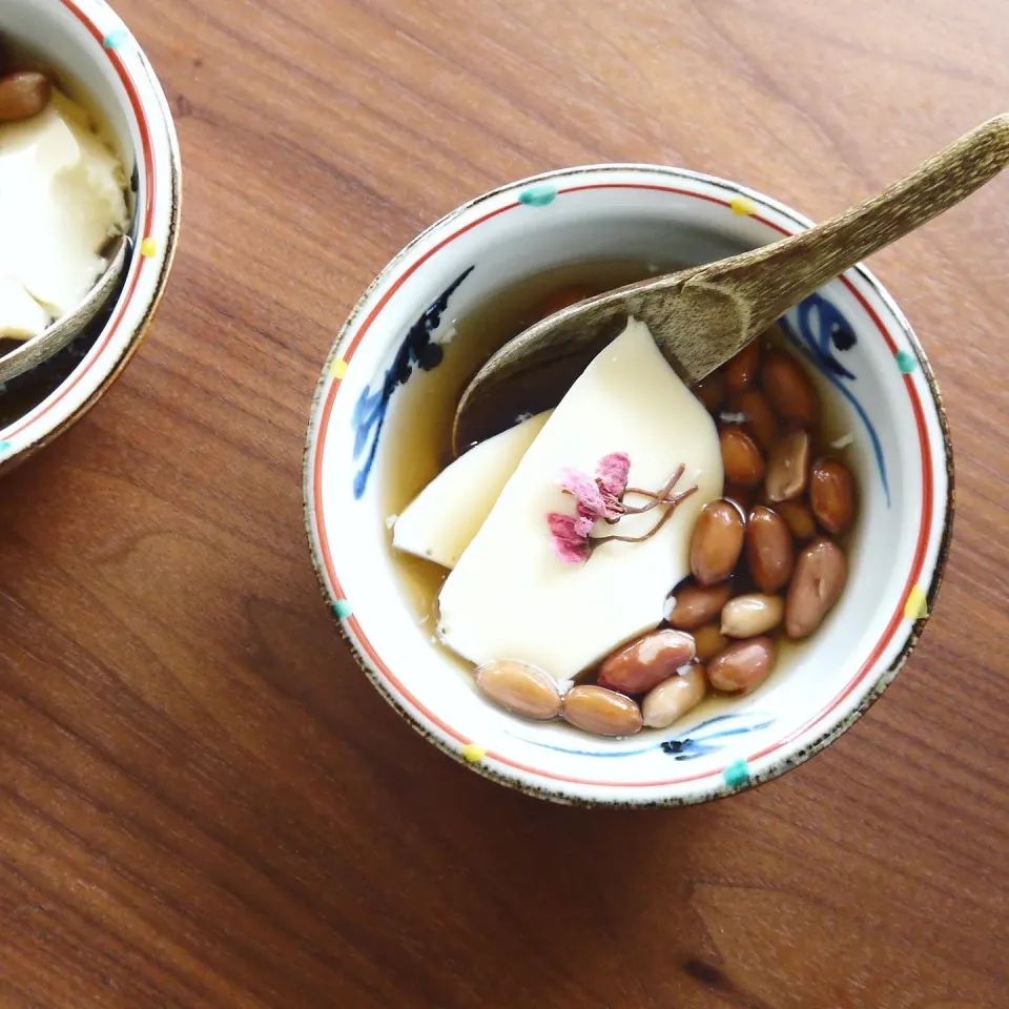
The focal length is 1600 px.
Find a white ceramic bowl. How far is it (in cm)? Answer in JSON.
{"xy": [830, 349], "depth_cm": 30.7}
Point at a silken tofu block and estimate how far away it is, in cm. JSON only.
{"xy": [615, 575], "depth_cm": 31.7}
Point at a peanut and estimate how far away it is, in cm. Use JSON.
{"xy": [815, 587], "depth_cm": 31.0}
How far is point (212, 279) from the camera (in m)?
0.34
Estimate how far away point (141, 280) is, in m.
0.30
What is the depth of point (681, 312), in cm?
30.8
